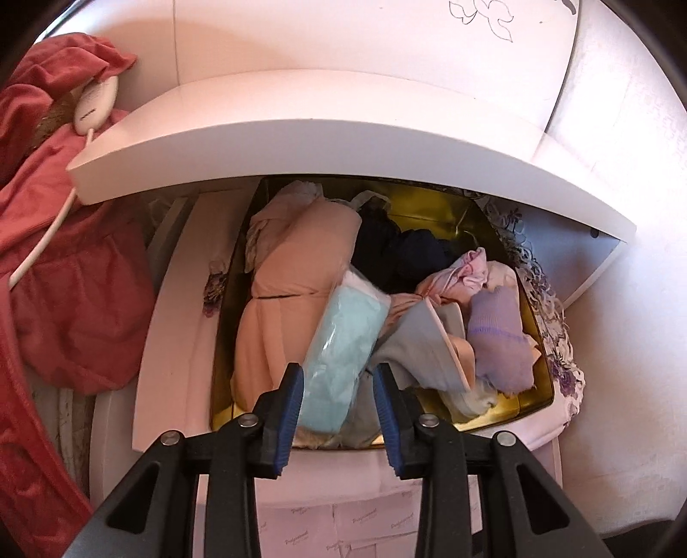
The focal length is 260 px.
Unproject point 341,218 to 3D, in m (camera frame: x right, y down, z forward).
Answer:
(0.001, -0.056, 0.190)

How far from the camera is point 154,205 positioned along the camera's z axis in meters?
0.330

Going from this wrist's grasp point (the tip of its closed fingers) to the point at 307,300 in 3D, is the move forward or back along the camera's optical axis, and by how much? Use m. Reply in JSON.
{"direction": "forward", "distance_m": 0.048}

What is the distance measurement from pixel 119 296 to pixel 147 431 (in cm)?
12.8

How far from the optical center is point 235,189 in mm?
344

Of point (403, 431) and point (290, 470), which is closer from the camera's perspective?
point (403, 431)

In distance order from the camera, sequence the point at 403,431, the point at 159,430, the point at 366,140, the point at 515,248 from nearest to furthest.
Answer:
the point at 403,431 < the point at 366,140 < the point at 159,430 < the point at 515,248

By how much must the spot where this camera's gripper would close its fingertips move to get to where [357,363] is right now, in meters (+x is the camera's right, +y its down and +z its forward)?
(0.011, 0.009, 0.029)

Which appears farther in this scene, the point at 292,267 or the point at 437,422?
the point at 292,267

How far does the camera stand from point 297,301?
0.177 m

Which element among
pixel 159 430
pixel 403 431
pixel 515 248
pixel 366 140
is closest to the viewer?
pixel 403 431

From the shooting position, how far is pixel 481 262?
0.209 meters

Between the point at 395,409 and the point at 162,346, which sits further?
the point at 162,346

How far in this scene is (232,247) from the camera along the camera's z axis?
0.887 ft

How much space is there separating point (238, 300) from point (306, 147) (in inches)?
5.73

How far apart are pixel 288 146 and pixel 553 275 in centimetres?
38.6

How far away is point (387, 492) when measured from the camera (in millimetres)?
172

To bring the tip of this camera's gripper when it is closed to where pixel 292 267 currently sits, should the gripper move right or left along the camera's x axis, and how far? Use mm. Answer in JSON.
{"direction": "left", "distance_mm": 33}

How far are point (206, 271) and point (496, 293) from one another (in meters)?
0.275

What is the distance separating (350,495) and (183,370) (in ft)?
0.590

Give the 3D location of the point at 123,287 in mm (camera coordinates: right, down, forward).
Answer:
(-206, -6, 188)

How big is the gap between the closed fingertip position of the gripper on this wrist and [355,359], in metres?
0.030

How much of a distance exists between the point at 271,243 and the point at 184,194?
25.5 centimetres

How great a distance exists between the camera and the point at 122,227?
0.179m

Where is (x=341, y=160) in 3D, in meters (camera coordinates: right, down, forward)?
(0.001, -0.066, 0.119)

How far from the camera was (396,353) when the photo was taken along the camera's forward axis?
0.523 feet

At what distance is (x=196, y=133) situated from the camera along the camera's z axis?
0.096 meters
